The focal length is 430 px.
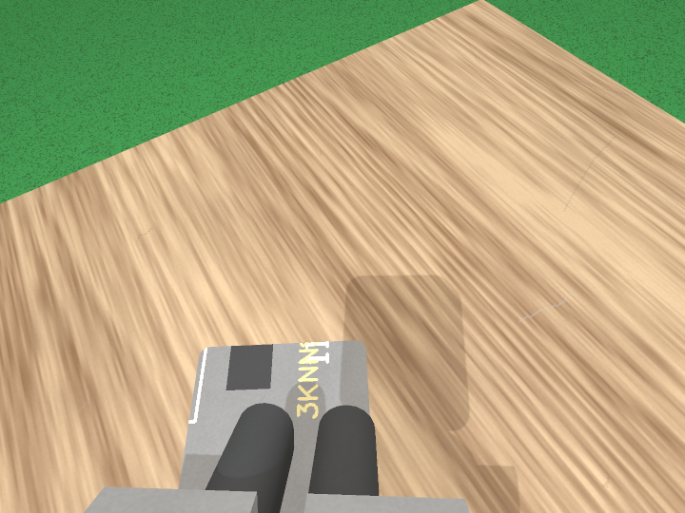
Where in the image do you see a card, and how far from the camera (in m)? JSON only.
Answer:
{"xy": [280, 383], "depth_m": 0.132}

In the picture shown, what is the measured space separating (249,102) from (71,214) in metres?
0.09

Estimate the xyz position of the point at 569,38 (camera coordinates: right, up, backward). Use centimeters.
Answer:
(83.9, 80.7, -157.4)

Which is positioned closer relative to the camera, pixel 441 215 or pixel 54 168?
pixel 441 215

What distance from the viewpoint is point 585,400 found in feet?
0.41

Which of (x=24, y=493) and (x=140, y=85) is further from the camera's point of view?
(x=140, y=85)

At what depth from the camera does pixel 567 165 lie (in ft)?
0.56

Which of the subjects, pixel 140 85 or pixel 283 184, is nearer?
pixel 283 184

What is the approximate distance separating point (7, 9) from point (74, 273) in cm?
254.4

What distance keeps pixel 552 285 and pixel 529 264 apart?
0.033 ft

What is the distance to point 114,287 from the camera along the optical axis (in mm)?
154

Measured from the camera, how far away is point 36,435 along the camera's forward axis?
12.8 centimetres

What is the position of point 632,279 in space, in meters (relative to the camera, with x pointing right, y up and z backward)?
(0.098, -0.008, -0.144)

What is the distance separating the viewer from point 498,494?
0.11m

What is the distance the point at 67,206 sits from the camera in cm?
17.6

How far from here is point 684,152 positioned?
0.17m

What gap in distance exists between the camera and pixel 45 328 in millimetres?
147

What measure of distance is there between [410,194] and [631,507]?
0.12 metres
